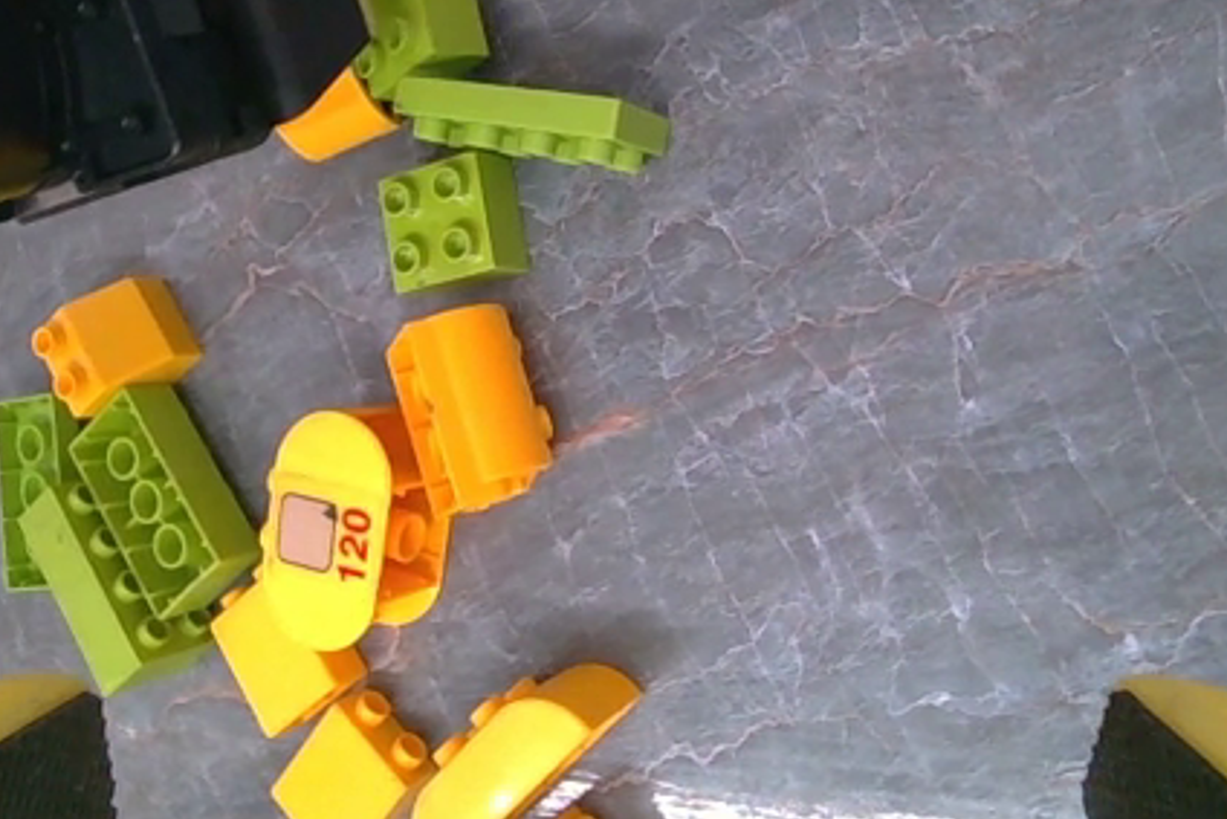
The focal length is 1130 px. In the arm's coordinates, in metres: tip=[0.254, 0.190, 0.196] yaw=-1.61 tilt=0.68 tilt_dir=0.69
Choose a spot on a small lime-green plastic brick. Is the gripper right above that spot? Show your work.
Small lime-green plastic brick: pixel (571, 128)
Going straight down, the gripper lands at: (980, 483)
Error right in the picture ≈ -0.085 m
Error up in the picture ≈ 0.082 m
Picture right, in the arm's axes = (cos(yaw), sin(yaw)) = (cos(-1.61), sin(-1.61)) = (-0.039, -0.999)
Picture up, in the arm's axes = (-sin(yaw), cos(yaw)) = (0.999, -0.039)
Move = error right · picture right + error up · picture up = -0.085 · (-0.039, -0.999) + 0.082 · (0.999, -0.039) = (0.085, 0.082) m
Target = tip + move = (0.254, 0.190) + (0.085, 0.082) = (0.339, 0.272) m
Distance to move = √(0.085² + 0.082²) = 0.118 m
Lined up (within 0.02 m)? 0.118 ≥ 0.02, so no
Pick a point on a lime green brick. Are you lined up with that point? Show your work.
Lime green brick: pixel (128, 643)
Going straight down, the gripper lands at: (980, 483)
Error right in the picture ≈ -0.231 m
Error up in the picture ≈ -0.056 m
Picture right, in the arm's axes = (cos(yaw), sin(yaw)) = (cos(-1.61), sin(-1.61)) = (-0.039, -0.999)
Picture up, in the arm's axes = (-sin(yaw), cos(yaw)) = (0.999, -0.039)
Move = error right · picture right + error up · picture up = -0.231 · (-0.039, -0.999) + (-0.056) · (0.999, -0.039) = (-0.047, 0.233) m
Target = tip + move = (0.254, 0.190) + (-0.047, 0.233) = (0.207, 0.423) m
Distance to move = √((-0.047)² + 0.233²) = 0.238 m
Lined up (within 0.02 m)? 0.238 ≥ 0.02, so no
